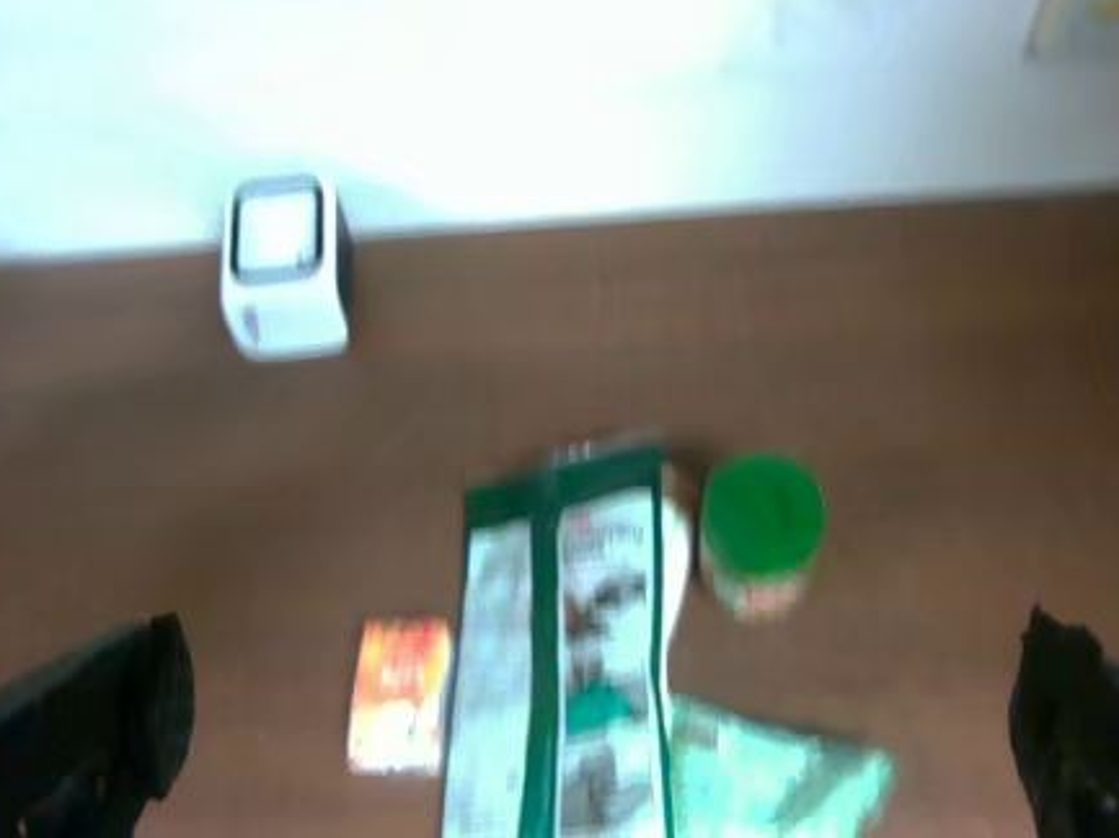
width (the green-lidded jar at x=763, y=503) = 6.3 cm
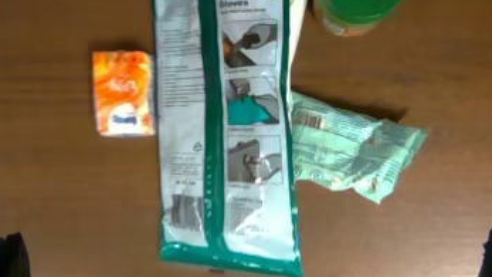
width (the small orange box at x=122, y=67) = 5.3 cm
